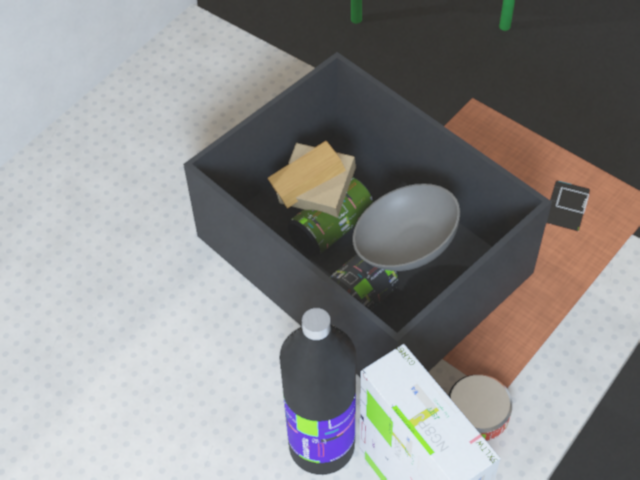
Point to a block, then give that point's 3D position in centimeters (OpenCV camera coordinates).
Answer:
[306,173], at (-1.9, -9.5, 152.6)

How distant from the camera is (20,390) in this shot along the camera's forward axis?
146.0cm

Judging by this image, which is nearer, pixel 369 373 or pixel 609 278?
pixel 369 373

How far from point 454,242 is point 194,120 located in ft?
1.560

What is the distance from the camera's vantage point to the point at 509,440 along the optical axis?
4.600ft

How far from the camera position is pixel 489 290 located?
144.6 cm

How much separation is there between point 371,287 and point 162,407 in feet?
1.069

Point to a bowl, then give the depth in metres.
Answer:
(407, 227), 1.506 metres

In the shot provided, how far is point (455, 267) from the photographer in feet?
5.114

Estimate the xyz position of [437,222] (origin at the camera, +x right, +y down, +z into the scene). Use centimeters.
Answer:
(16.3, -2.4, 148.7)

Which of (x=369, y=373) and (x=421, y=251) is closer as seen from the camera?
(x=369, y=373)

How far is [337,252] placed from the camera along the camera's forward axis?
5.179 ft

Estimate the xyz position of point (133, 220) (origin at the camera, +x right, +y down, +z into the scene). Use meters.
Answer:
(-0.283, -0.030, 1.625)

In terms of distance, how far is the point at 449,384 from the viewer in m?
1.452

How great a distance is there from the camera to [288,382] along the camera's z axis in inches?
47.49

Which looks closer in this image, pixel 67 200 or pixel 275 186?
pixel 275 186

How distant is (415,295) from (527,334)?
166 mm

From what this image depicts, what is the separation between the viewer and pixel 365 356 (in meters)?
1.400

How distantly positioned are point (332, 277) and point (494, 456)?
0.410m
